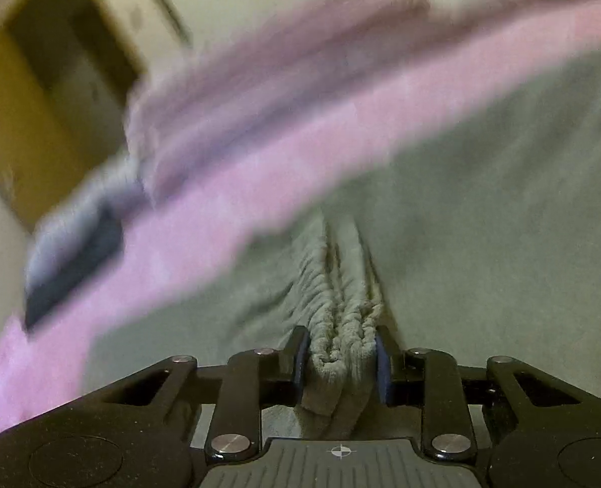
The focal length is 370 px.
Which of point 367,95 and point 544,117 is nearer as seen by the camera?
point 544,117

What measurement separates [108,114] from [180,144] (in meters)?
2.779

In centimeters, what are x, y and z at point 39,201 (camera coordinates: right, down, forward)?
(-153.3, -23.1, 176.5)

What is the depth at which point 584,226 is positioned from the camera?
154 mm

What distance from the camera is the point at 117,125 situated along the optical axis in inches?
120.13

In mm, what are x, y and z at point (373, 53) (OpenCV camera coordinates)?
(152, -415, 719)

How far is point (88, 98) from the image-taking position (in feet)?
9.256

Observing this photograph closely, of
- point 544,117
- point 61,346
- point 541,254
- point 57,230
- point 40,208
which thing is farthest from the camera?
point 40,208

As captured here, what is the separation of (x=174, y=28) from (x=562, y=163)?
2386mm

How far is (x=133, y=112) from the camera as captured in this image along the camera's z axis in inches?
32.30

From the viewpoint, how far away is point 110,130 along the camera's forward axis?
9.994 feet

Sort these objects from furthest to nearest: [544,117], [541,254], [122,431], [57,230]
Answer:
[57,230]
[544,117]
[541,254]
[122,431]

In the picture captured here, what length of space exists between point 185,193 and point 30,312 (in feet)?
1.721

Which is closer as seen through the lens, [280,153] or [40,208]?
[280,153]

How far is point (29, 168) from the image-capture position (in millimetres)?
1759

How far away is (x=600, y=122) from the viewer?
167 mm

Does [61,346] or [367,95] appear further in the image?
[367,95]

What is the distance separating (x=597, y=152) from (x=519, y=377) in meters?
0.178

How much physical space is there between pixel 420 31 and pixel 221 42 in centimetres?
44.6

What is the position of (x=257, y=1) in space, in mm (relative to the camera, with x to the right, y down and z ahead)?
(-287, -1455, 1882)

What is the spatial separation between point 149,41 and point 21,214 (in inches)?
51.55

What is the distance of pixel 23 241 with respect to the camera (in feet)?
5.480

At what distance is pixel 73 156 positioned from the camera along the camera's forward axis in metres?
2.138
